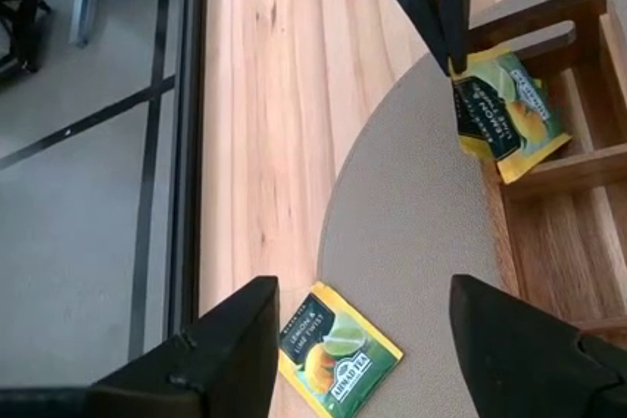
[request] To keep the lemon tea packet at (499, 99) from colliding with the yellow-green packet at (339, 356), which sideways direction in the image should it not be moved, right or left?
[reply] left
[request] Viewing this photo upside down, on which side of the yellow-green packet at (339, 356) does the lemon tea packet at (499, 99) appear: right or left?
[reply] left
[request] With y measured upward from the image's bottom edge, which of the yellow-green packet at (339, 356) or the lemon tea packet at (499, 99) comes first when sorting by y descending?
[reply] the lemon tea packet
